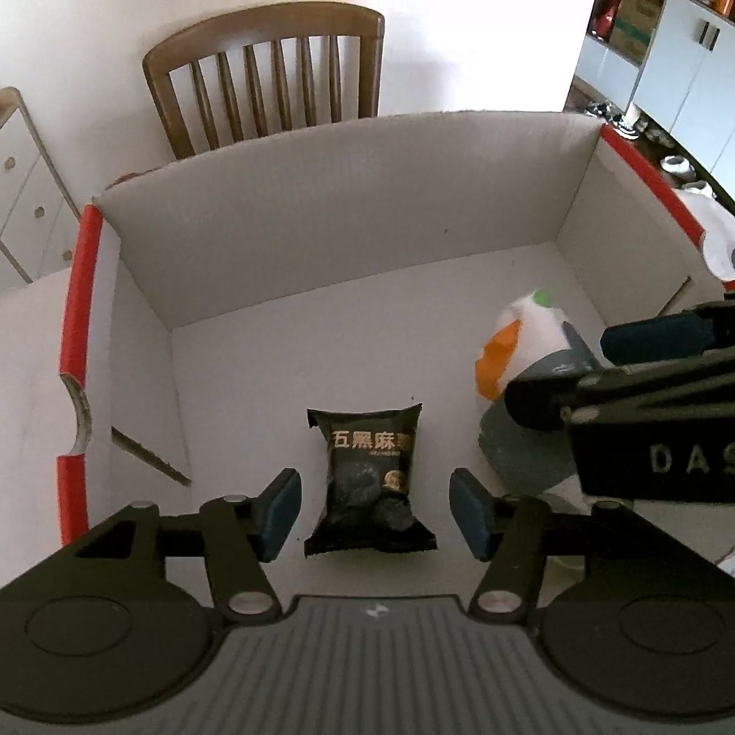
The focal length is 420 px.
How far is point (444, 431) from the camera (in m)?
0.22
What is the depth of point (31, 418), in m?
0.21
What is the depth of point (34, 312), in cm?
25.0
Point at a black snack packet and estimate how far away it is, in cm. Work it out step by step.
Position in the image: (372, 448)
Endpoints: (363, 413), (370, 547)
Size in pixels = √((370 − 363)² + (547 − 413)²) = 134 px
Real size ≈ 5.8 cm
Distance = focal length × real size ÷ size in pixels = 420 × 5.8 ÷ 134 = 18.2 cm
